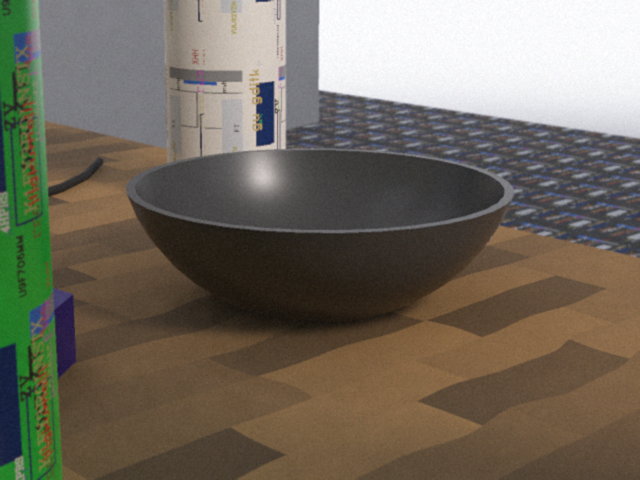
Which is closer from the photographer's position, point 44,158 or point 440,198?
point 44,158

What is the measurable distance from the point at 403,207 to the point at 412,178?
0.038ft

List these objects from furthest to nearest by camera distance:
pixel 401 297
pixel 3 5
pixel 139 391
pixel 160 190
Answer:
pixel 160 190
pixel 401 297
pixel 139 391
pixel 3 5

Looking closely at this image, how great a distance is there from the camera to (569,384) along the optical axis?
32.9cm

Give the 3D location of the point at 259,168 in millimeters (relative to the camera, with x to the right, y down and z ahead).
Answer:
(-23, -27, 448)

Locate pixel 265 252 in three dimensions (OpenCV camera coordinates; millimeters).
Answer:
(-15, 4, 340)

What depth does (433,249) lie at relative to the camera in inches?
13.71

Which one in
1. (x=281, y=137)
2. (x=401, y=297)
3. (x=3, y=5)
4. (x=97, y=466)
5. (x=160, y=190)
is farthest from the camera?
(x=281, y=137)

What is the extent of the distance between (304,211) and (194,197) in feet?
0.143

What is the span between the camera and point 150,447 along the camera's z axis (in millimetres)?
287

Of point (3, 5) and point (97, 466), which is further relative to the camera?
point (97, 466)

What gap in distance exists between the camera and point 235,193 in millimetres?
441

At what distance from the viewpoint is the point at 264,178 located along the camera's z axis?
1.469 ft

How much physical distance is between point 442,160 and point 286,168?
0.195 feet

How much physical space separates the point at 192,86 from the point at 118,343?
0.180 meters

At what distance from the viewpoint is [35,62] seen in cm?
22.0

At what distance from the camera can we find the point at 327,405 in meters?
0.313

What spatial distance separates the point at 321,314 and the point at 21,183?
16.1cm

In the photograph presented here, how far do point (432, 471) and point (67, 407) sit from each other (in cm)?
9.8

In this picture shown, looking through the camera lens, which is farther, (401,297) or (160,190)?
(160,190)

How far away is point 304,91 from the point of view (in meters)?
5.453

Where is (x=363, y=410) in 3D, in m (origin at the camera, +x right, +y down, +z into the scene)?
(0.011, 0.044, 0.310)

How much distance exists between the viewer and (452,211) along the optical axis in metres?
0.423
